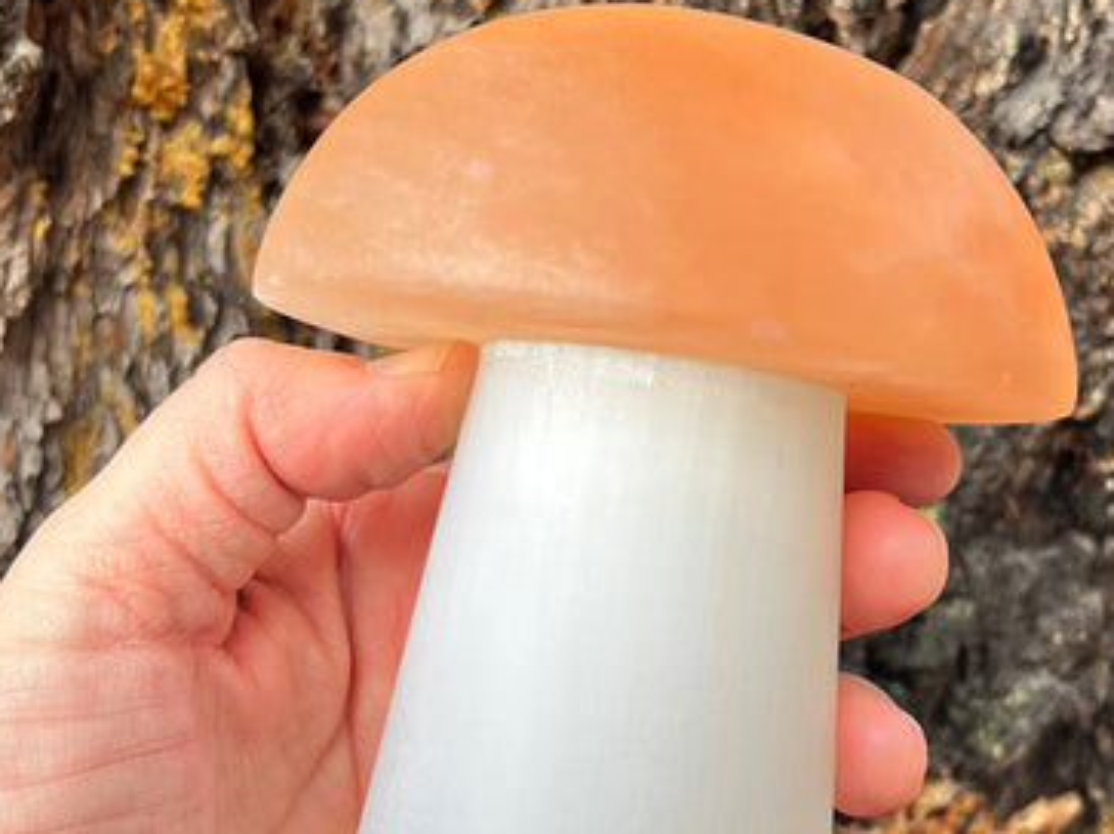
Is the distance from the camera to the point at (1057, 771) smaller than the distance from the camera to the orange mushroom cap at (679, 216)? Answer yes or no. no
Is the distance from the camera to the point at (283, 262) smaller than the distance from the camera to the point at (1075, 673)? Answer yes or no. yes
Give the 3D distance separating the orange mushroom cap at (679, 216) and the point at (1075, 673). around 5.5 in
What's the depth of the point at (197, 645) in this frame? around 15.4 in
Straight-line distance, the point at (1057, 771) to the point at (283, 262)? around 6.3 in
